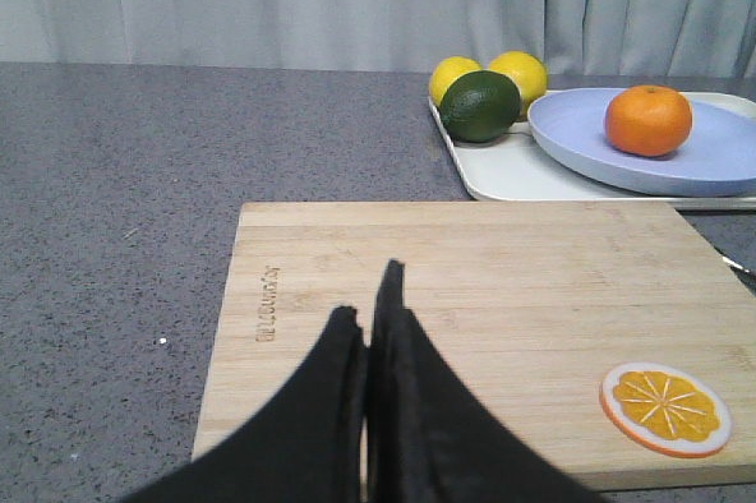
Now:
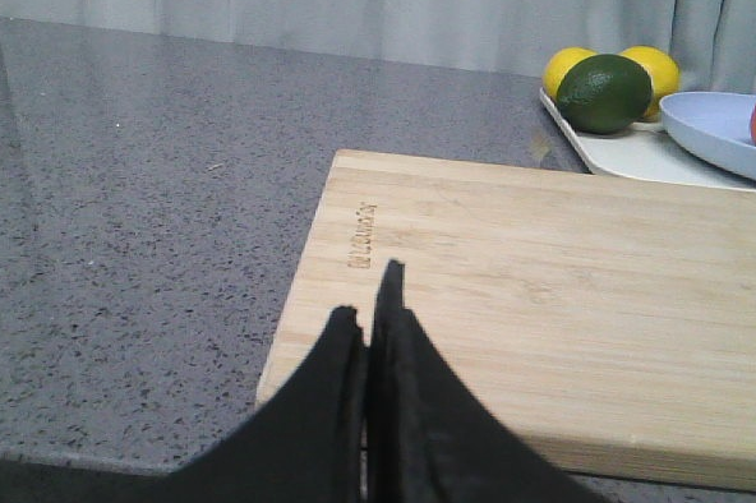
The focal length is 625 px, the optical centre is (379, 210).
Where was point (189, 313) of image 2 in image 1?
[125, 402]
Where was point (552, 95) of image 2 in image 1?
[437, 106]
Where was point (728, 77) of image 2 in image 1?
[597, 59]
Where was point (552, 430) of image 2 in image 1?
hidden
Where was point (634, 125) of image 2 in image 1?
[510, 128]
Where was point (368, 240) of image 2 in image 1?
[272, 309]
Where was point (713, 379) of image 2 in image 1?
[537, 406]
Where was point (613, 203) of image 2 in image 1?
[480, 232]
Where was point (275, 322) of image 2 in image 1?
[199, 400]
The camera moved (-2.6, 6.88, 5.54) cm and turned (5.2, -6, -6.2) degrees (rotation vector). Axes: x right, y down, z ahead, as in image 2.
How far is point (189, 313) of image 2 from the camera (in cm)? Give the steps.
Match in image 1: (125, 402)
Lens distortion: small
Corrected for the turn = (125, 402) rotated by (-5.2, 6, 6.2) degrees = (170, 432)
Shift in y = 432 − 313 = 119 px
Pixels from centre = 432 − 210 = 222 px
Depth = (focal length × move down − pixels from centre × move ahead) ÷ shift = (625 × 6.88 − 222 × 5.54) ÷ 119 = (4300 − 1229.88) ÷ 119 = 3070.12 ÷ 119 = 25.8 cm
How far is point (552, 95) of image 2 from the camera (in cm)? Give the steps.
Match in image 1: (437, 106)
Lens distortion: small
Corrected for the turn = (437, 106) rotated by (-5.2, 6, 6.2) degrees = (511, 173)
Shift in y = 173 − 95 = 78 px
Pixels from centre = 173 − 210 = -37 px
Depth = (focal length × move down − pixels from centre × move ahead) ÷ shift = (625 × 6.88 − (-37) × 5.54) ÷ 78 = (4300 − (-204.98)) ÷ 78 = 4504.98 ÷ 78 = 57.8 cm
